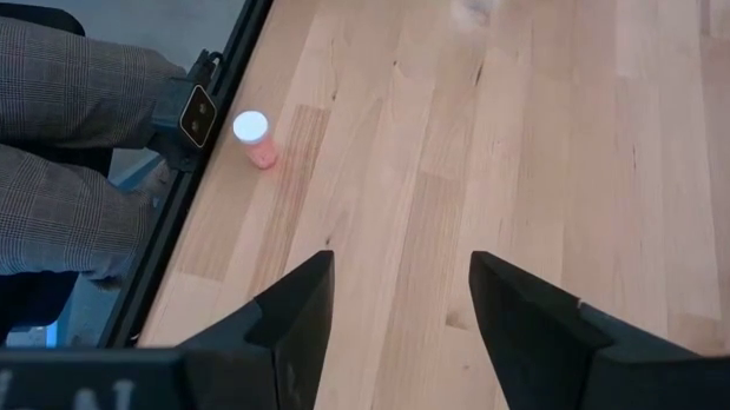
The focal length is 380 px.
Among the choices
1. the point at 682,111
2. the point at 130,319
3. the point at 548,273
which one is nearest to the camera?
the point at 130,319

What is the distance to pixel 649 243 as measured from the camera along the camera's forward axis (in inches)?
13.61

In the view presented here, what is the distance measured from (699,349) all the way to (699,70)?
0.297 metres

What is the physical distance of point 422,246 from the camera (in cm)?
33.6

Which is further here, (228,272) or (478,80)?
(478,80)

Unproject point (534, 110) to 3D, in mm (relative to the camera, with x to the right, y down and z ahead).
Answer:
(173, -97, 385)

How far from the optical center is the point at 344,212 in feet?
1.123

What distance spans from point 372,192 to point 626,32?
350 millimetres

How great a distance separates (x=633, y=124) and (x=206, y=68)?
0.423m

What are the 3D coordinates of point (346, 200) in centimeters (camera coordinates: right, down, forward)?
(-1.7, -0.4, 34.6)

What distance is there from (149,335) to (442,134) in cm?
31.0

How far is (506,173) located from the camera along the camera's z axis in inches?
14.22

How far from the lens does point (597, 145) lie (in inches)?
14.77

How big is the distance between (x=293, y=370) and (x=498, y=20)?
45.3cm

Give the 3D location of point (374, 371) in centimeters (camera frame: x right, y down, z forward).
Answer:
(0.7, 13.2, 30.3)

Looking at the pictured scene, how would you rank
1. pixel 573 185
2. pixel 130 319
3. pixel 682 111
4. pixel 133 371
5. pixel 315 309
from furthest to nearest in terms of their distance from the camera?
pixel 682 111 > pixel 573 185 > pixel 130 319 > pixel 315 309 > pixel 133 371

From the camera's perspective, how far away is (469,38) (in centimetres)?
40.9

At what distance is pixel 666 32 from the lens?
1.393 ft

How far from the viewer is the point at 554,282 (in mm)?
331

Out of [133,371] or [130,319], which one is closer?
[133,371]

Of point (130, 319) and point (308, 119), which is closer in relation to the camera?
point (130, 319)

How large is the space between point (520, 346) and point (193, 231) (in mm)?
313

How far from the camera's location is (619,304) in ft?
1.075
